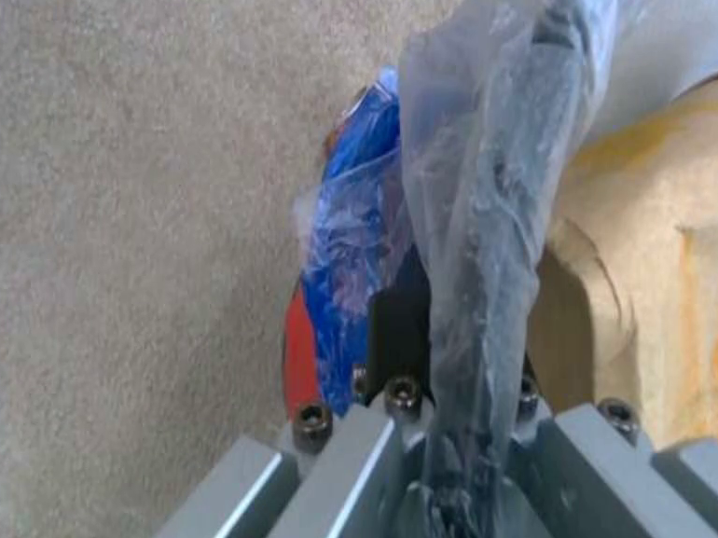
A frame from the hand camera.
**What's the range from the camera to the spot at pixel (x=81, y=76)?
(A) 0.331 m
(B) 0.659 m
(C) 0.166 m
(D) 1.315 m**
(A) 0.331 m

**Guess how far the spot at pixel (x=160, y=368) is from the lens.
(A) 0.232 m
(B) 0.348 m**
(B) 0.348 m

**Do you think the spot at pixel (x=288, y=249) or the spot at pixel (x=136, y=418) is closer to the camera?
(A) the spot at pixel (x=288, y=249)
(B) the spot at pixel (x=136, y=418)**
(B) the spot at pixel (x=136, y=418)

